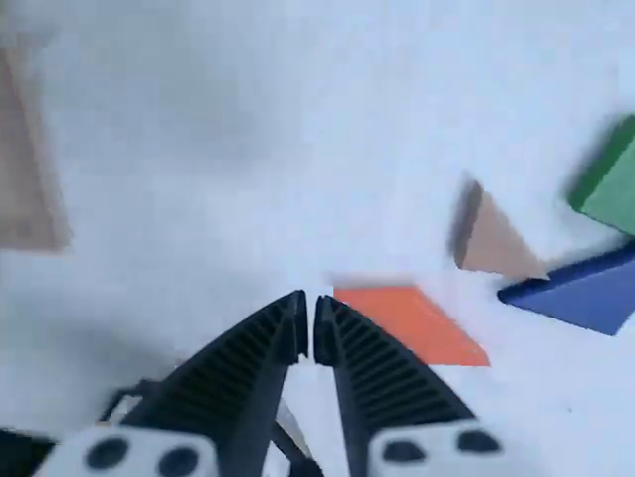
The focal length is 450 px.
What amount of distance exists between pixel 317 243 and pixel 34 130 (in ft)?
0.356

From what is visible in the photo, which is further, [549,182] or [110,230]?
[110,230]

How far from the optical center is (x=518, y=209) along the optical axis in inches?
6.38

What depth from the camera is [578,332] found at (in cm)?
18.6

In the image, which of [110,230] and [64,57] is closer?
[64,57]

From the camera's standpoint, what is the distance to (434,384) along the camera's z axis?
0.296ft

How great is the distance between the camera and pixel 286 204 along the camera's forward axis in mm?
169

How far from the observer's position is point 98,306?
0.200 metres

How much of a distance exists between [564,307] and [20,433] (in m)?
0.292

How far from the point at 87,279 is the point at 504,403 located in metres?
0.195

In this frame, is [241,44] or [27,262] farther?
[27,262]

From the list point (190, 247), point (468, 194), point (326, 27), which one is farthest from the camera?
point (190, 247)

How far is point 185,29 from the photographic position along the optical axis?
0.142 meters

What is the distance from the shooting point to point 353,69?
0.144 m

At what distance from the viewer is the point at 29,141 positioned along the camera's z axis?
0.157 m

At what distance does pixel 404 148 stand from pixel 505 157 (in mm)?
35

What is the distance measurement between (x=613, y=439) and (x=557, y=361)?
0.061 metres

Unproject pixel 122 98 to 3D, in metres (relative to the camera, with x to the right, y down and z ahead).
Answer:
(-0.071, -0.048, 0.154)

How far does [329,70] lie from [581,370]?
164mm

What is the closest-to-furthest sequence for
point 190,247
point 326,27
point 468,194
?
1. point 326,27
2. point 468,194
3. point 190,247

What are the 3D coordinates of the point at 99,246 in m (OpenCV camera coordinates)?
(-0.094, 0.003, 0.184)

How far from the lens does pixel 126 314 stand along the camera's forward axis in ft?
0.660

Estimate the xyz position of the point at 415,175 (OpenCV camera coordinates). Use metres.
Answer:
(0.031, -0.023, 0.159)
